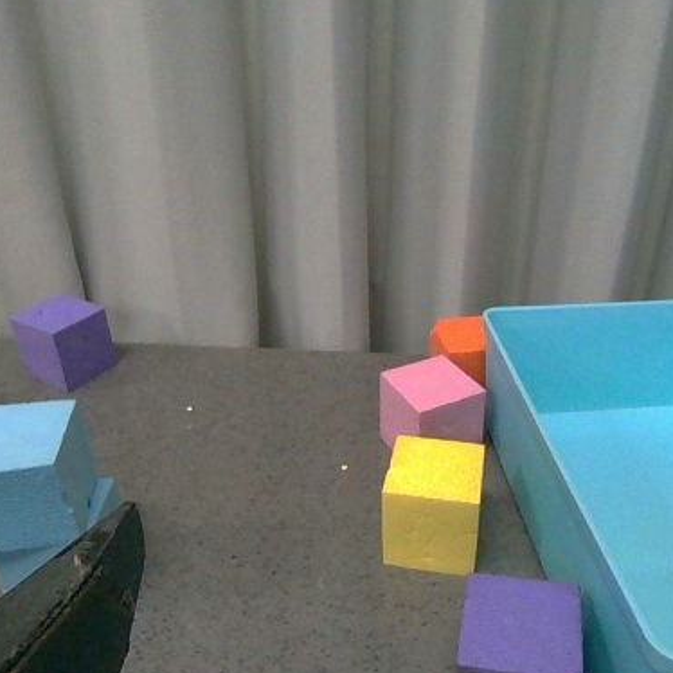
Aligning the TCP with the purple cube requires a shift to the right.
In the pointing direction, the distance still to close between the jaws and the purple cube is 14.6 cm.
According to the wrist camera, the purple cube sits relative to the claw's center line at 22.1 cm down.
